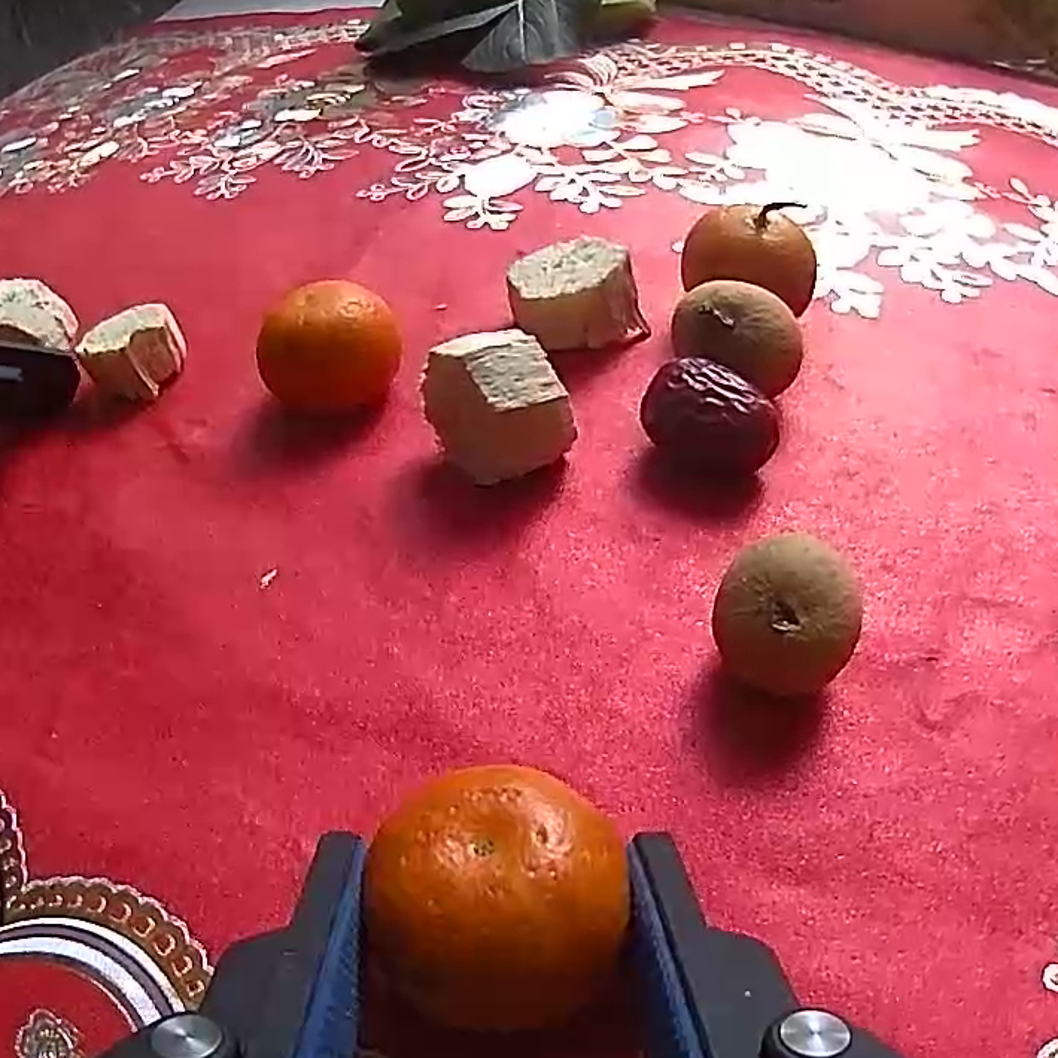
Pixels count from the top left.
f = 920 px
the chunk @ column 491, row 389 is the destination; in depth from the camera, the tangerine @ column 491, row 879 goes farther
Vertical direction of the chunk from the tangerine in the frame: up
